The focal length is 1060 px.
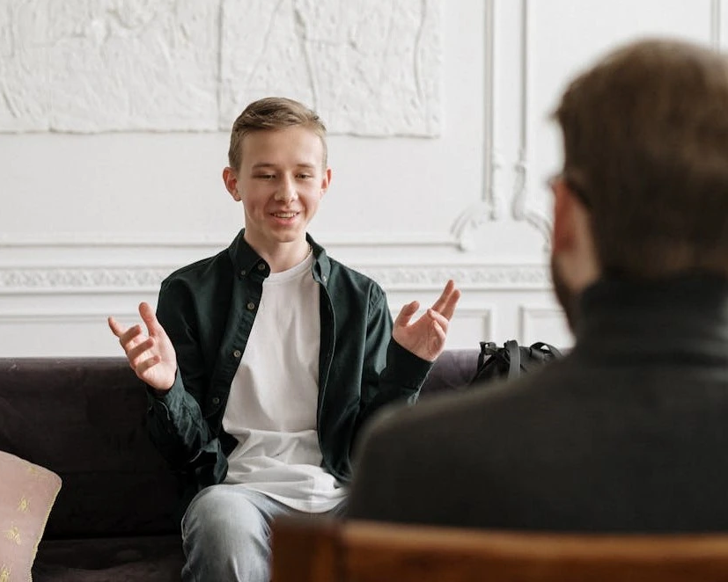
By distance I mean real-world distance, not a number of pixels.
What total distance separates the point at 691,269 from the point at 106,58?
11.2ft

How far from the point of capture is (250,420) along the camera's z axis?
2.16 meters

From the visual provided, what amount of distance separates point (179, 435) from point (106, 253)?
79.0 inches

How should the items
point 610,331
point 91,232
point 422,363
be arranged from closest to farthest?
point 610,331 < point 422,363 < point 91,232

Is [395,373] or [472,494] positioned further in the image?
[395,373]

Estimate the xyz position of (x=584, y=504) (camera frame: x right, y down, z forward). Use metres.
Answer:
(0.14, 0.14, 0.68)

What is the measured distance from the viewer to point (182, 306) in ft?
7.34

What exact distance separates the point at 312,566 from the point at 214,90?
3.40 m

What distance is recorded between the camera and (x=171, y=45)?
388 cm

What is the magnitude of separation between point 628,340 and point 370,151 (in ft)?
11.0

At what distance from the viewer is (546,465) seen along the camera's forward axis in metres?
0.69

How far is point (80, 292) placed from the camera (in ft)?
12.6

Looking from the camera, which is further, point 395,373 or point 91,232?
point 91,232

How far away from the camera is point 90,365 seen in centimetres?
233

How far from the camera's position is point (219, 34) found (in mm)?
3912

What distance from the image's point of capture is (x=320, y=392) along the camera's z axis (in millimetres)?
2162

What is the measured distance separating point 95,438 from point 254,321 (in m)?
0.44

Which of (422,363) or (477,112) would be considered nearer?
(422,363)

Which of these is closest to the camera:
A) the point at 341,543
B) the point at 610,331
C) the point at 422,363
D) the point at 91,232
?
the point at 341,543

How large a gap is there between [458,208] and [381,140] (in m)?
0.40

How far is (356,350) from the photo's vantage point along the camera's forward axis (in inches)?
87.1

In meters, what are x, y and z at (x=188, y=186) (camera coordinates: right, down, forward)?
(-0.64, -0.38, 3.90)

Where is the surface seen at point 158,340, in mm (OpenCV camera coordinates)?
(-372, 90, 1924)
